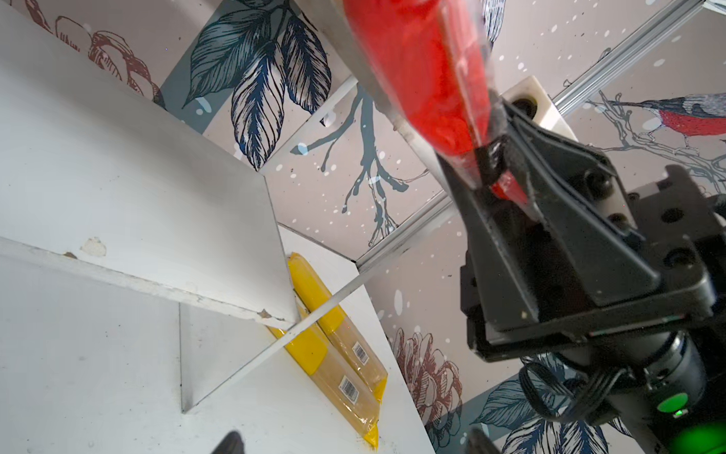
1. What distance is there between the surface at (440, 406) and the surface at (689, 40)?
90.1 cm
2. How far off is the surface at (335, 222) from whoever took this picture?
87.2 cm
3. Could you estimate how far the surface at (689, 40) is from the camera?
76.0 cm
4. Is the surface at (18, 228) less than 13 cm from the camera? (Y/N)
N
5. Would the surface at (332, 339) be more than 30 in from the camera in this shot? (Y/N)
N
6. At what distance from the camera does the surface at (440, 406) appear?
79.1 cm
